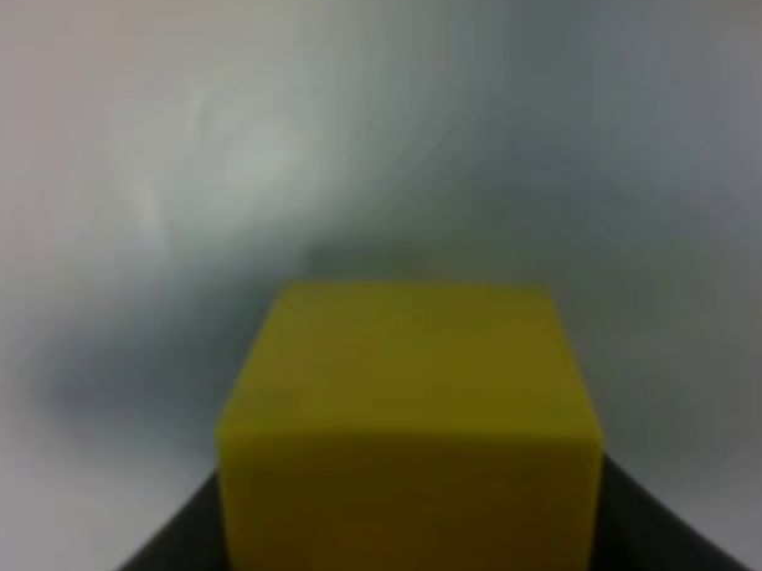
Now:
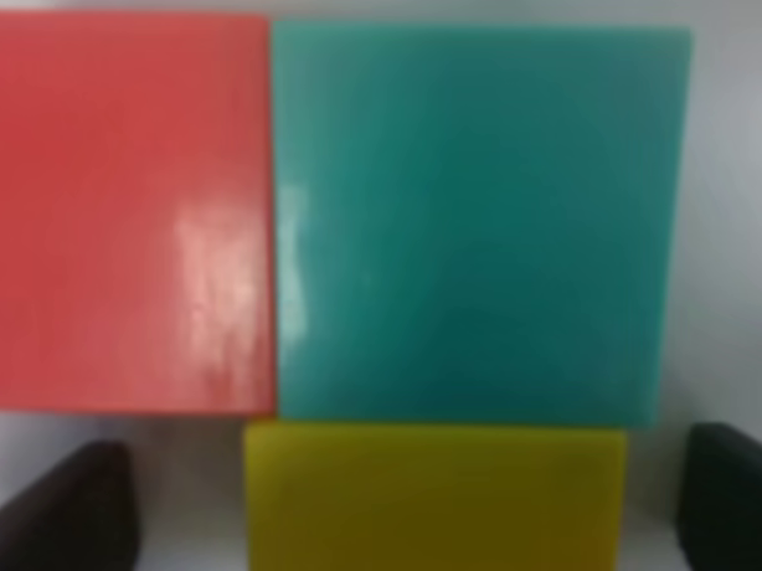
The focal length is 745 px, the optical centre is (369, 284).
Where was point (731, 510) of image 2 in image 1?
on the gripper
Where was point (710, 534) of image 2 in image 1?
on the gripper
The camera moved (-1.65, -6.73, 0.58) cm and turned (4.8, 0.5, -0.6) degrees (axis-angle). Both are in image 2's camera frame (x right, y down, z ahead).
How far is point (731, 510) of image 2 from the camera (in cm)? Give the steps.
Match in image 1: it moves with the camera, so can't triangulate
Estimated depth ≈ 10.4 cm
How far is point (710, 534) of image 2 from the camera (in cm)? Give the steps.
Match in image 1: it moves with the camera, so can't triangulate
Estimated depth ≈ 11.0 cm
